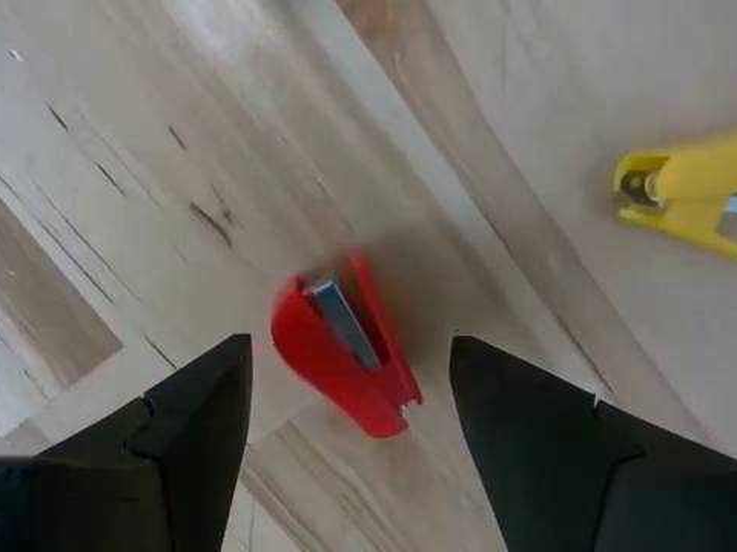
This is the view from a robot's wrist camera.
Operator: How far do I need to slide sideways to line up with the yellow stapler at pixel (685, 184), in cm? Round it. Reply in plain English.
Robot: Laterally, the yellow stapler at pixel (685, 184) lies away from the gripper tips by 6 cm right.
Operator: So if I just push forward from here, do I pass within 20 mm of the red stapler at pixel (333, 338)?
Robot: yes
